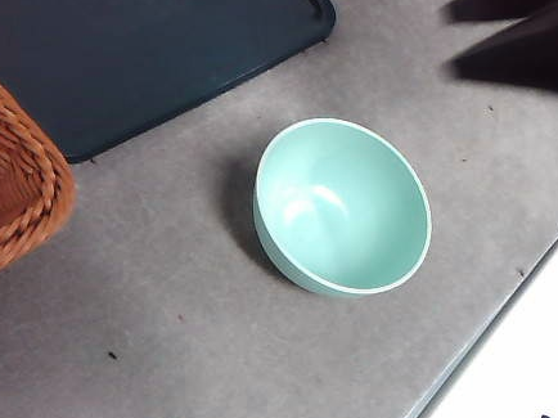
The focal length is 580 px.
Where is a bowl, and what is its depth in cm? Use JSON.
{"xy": [343, 207], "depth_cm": 42.6}
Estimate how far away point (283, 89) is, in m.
0.442
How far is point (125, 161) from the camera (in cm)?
36.8
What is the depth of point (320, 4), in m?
0.479
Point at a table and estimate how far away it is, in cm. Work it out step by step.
Pixel: (197, 358)
Endpoints: (105, 153), (409, 409)
Size in the image = sqrt((409 - 105)^2 + (409 - 153)^2) = 397 px
True size: about 25.6 cm
Distance from the camera = focal length * true size / size in the image = 580 * 25.6 / 397 = 37.4 cm
